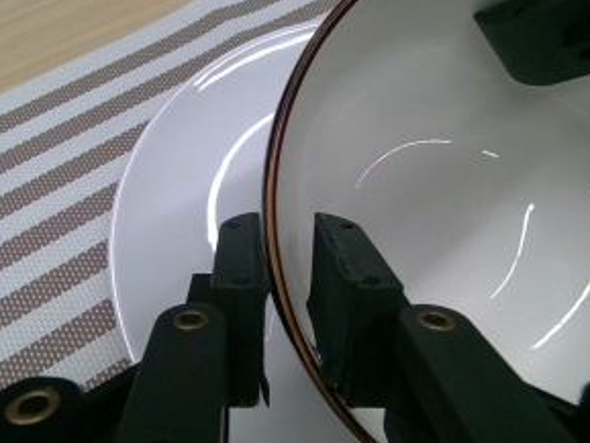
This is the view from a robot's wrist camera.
**Identify the one closer to the camera: the point at (517, 119) or the point at (15, 150).**
point at (517, 119)

**Looking at this photo, would you say the point at (417, 329) is nearer to the camera than the point at (35, 235)? Answer yes or no.**
yes

**Can you tell how far the point at (452, 329) is from the camera in centimeters? Leave out the unit.**
6.8

